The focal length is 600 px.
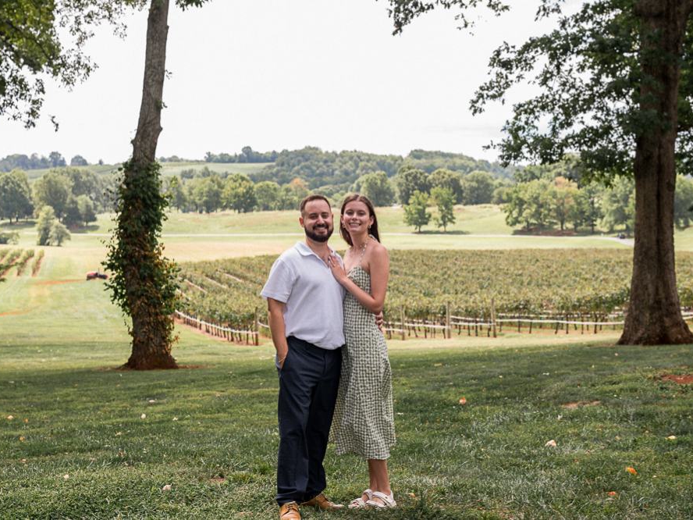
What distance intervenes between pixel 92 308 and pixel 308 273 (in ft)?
136

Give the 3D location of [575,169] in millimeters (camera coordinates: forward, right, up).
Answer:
(16481, 6213, 2446)

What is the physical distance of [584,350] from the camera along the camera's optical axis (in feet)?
40.8

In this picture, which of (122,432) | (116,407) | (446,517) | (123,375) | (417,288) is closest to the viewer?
(446,517)

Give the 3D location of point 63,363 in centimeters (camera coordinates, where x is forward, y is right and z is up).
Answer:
(1550, -739, -270)

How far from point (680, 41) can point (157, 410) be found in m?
12.4

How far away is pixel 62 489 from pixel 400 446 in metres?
2.94

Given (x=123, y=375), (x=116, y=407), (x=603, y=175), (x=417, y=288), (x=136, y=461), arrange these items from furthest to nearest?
(x=417, y=288), (x=603, y=175), (x=123, y=375), (x=116, y=407), (x=136, y=461)

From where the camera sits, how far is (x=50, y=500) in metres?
3.69

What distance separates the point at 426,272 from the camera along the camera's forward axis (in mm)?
50066

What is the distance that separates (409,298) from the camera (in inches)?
1409

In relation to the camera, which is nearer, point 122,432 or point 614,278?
point 122,432

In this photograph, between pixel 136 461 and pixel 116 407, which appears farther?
pixel 116 407

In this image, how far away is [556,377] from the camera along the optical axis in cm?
884

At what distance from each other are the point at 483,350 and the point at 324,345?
1296cm

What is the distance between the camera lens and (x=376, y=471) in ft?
12.2

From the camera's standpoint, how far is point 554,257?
59.4 meters

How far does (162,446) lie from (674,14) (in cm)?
1302

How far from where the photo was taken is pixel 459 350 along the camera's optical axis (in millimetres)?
17011

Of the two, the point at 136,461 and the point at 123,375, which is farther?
the point at 123,375

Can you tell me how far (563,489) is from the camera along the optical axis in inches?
161

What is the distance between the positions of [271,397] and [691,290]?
2553 cm

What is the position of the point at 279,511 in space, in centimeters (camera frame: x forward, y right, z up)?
(354, -39, -149)
